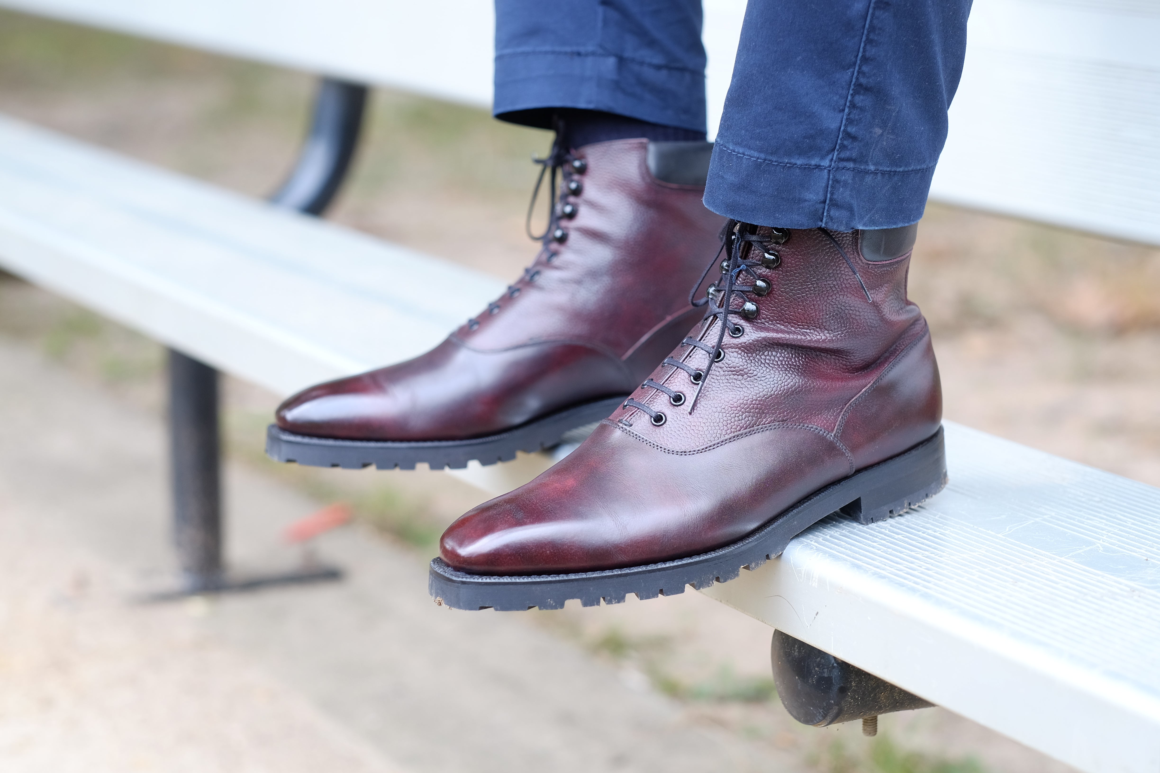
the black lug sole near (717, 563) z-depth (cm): 97.5
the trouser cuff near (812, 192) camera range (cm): 98.3
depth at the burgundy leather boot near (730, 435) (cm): 100.1
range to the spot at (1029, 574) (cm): 94.2
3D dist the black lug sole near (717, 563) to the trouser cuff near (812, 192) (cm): 21.9
